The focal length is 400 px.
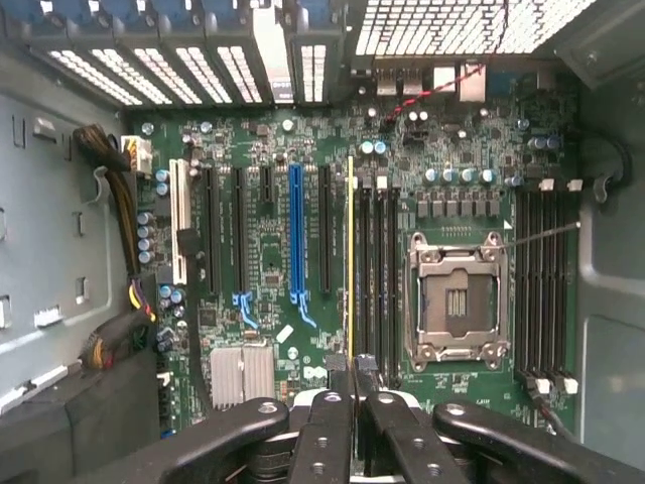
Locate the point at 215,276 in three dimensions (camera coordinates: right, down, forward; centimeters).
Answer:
(-7.5, 2.1, 28.1)

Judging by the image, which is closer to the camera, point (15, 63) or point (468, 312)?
point (15, 63)

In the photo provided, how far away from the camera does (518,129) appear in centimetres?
28.7

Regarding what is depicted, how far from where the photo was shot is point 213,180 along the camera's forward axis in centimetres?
27.7

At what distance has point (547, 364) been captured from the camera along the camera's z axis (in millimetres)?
292

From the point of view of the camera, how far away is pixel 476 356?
11.43 inches

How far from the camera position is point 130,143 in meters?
0.256

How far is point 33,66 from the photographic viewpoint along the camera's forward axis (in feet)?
0.630

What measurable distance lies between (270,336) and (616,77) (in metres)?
0.268

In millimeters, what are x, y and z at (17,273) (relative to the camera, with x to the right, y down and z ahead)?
(-139, 12, 180)

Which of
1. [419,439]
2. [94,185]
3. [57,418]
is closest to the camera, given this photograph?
[419,439]

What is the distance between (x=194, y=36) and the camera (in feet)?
0.579

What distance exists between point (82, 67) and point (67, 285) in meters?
0.117

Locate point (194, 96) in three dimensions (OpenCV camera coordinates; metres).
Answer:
(-0.083, -0.098, 0.258)

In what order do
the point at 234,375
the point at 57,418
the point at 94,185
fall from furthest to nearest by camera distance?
the point at 234,375 → the point at 94,185 → the point at 57,418

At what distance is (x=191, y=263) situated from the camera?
0.900 ft

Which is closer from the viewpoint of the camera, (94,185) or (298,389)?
(94,185)

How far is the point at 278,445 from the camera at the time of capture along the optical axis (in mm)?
95

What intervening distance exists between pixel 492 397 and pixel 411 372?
0.065 metres

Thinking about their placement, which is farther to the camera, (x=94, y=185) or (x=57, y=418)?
(x=94, y=185)

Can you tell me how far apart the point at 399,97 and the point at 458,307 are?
15.7 centimetres

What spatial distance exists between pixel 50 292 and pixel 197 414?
0.145 metres

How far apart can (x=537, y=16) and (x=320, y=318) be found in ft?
0.734
